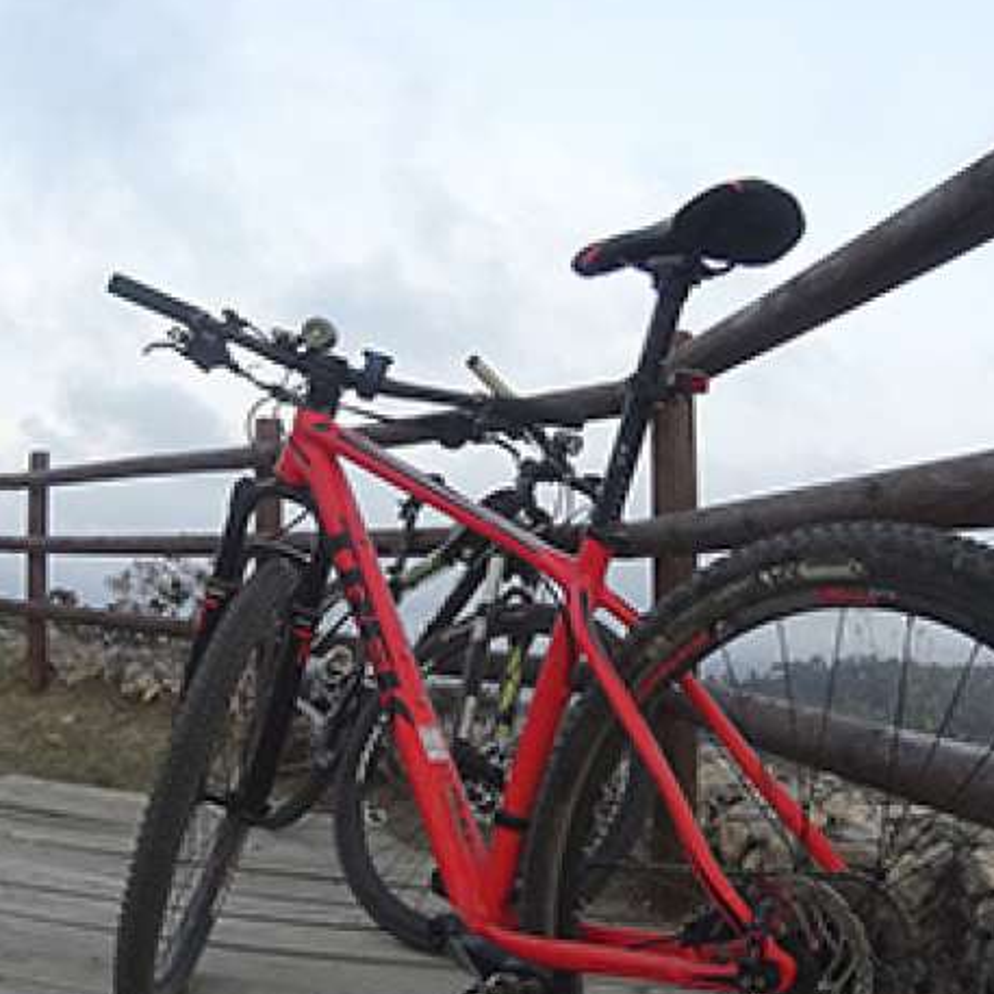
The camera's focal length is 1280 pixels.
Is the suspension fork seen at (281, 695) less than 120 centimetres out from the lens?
no
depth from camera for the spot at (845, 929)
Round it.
110 centimetres
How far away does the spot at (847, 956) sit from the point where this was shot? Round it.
110 centimetres
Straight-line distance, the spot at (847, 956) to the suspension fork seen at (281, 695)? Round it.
88 centimetres
